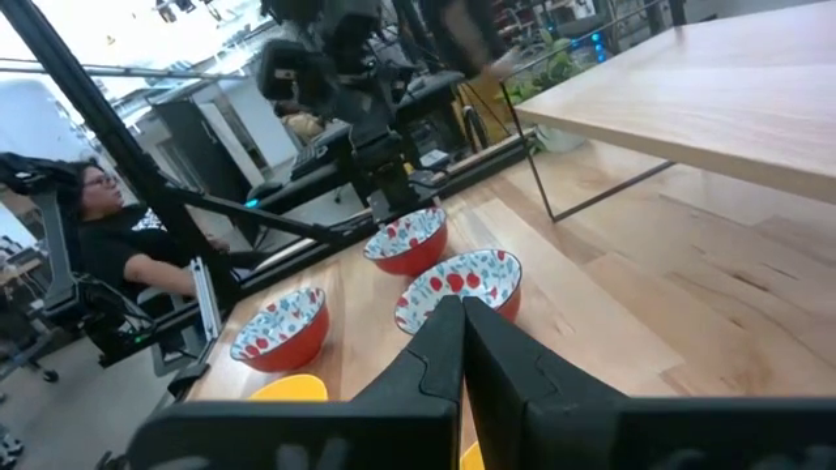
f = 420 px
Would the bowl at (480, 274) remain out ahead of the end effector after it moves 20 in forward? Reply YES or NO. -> NO
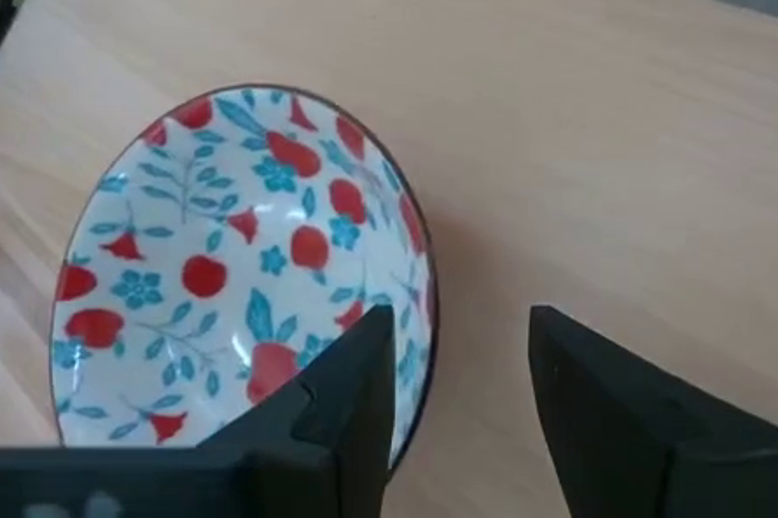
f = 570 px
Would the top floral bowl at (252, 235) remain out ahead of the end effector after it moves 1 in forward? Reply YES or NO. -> YES
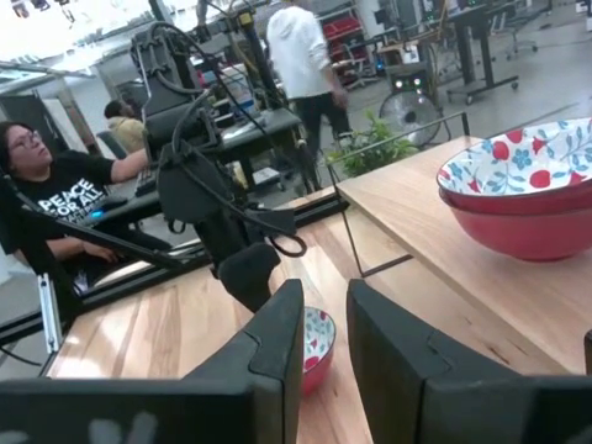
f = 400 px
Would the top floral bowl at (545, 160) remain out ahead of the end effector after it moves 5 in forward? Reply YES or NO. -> YES
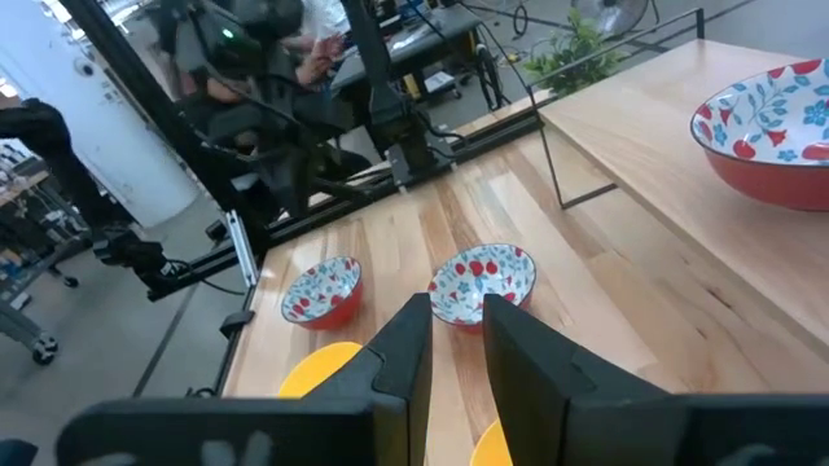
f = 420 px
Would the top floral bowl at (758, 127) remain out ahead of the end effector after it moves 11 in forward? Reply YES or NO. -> NO
